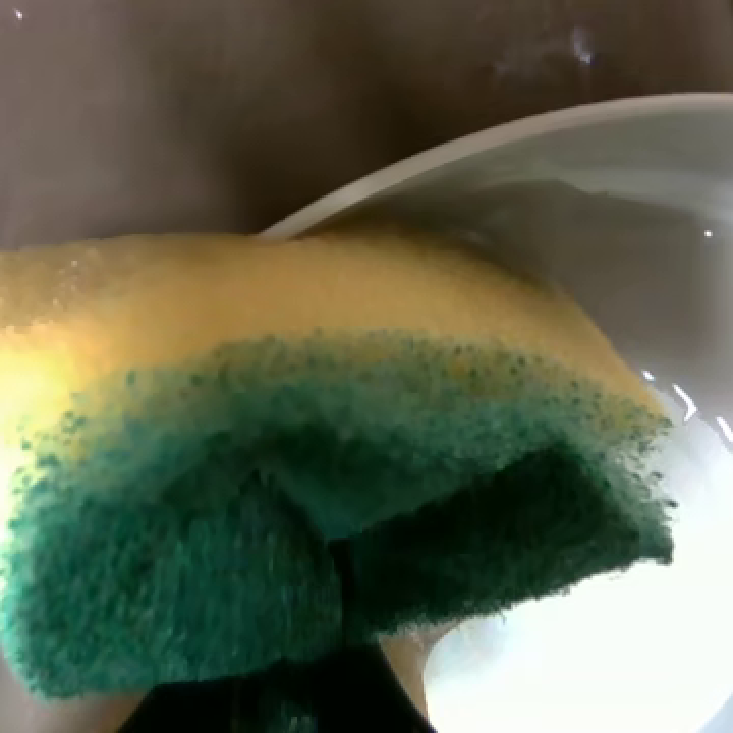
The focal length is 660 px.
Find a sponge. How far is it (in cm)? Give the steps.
Location: (302, 489)
Edges: (278, 241), (319, 652)
Apparent span = √((319 − 278)² + (652 − 241)²) = 413 px
Physical span ≈ 4.3 cm
Depth = focal length × physical span ÷ apparent span = 660 × 4.3 ÷ 413 = 6.9 cm
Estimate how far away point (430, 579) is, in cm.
7.1
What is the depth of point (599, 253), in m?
0.090
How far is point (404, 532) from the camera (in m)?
0.070
